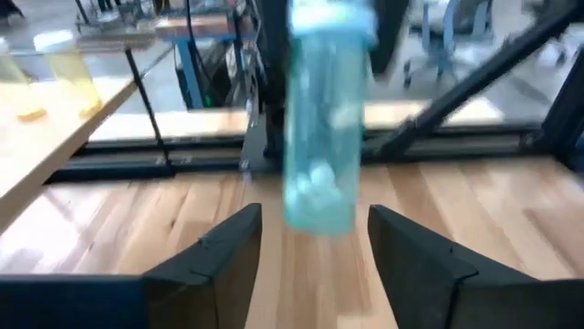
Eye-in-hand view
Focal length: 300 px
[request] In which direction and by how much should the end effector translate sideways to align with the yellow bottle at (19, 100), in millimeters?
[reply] 250 mm to the left
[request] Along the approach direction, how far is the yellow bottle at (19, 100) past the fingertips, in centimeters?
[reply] 16.2 cm
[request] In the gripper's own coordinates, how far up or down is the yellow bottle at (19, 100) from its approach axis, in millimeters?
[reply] 22 mm up
